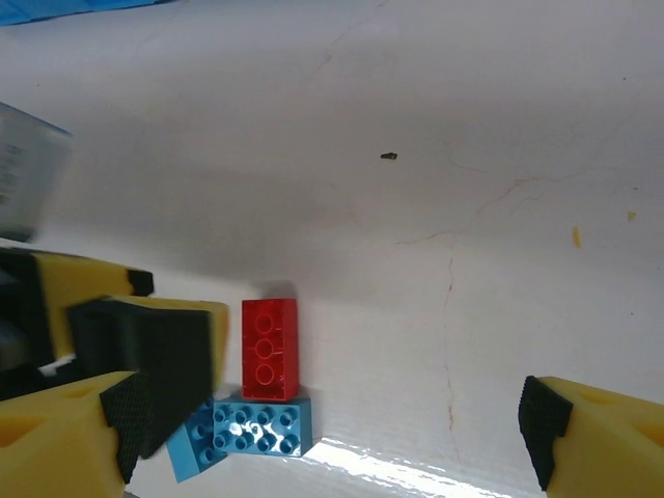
Question: Out of point (111,171) and the blue legos near (259,427), which is closer in?
Answer: the blue legos near (259,427)

Question: Is point (517,228) more remote from the camera than point (99,302)? True or false?
Answer: true

Question: Quick one: depth of point (55,357)? (Unit: centimeters)
Answer: about 20.6 cm

Question: Give me the depth of the red lego near (270,350). (Unit: centimeters)
Answer: about 26.2 cm

Question: Using depth, how far is point (517,228) from the blue legos near (259,427)? (Unit: centimeters)
Answer: about 20.1 cm

Question: From where the camera is, is point (157,16) the more distant one compared to point (349,50)? True or false?
Answer: true

